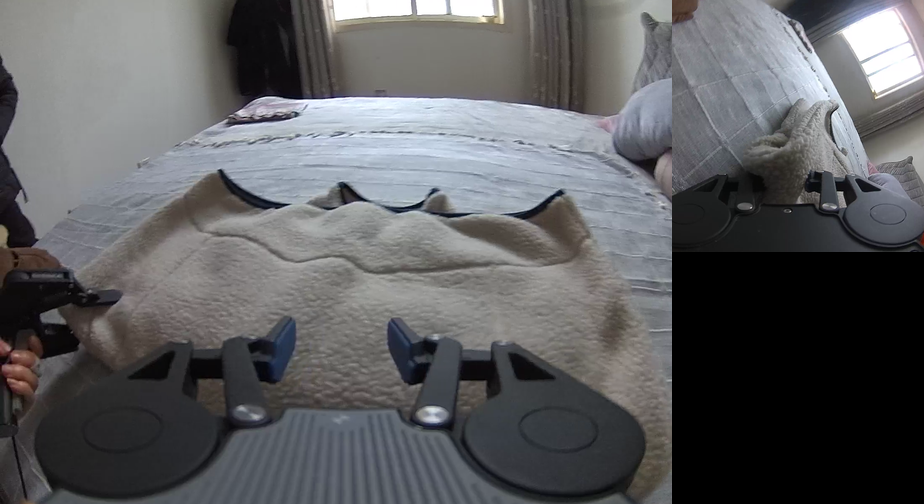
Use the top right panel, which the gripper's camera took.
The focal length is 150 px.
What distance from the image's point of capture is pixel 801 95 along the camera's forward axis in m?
0.395

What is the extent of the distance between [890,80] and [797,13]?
1938mm

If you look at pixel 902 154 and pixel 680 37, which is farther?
pixel 902 154

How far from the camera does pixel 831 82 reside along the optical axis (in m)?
1.301

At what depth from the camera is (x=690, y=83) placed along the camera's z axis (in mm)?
120

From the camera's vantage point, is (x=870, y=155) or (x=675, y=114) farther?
(x=870, y=155)

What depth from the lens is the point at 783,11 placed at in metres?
1.602

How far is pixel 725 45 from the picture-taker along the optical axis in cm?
19.3

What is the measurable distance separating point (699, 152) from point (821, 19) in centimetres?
230.7

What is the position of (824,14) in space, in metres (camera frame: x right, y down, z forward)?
(0.412, -1.596, 1.589)

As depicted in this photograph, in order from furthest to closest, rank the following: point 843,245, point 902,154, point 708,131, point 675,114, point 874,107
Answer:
point 874,107 → point 902,154 → point 708,131 → point 675,114 → point 843,245

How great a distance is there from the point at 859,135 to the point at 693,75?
2631 millimetres

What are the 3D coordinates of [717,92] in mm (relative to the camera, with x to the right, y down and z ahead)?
(-97, -41, 151)

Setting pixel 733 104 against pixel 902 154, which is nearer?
pixel 733 104

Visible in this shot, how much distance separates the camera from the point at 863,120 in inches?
89.73

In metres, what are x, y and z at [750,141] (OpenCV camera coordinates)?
(-0.059, 0.019, 0.171)

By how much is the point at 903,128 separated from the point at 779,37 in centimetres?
263.9

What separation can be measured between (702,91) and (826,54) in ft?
7.740

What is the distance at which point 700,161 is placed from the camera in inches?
4.15

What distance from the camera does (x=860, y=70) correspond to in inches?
83.71

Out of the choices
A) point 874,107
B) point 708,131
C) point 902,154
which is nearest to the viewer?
point 708,131

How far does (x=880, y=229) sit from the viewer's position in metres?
0.040

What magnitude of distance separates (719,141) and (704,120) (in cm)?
2.8
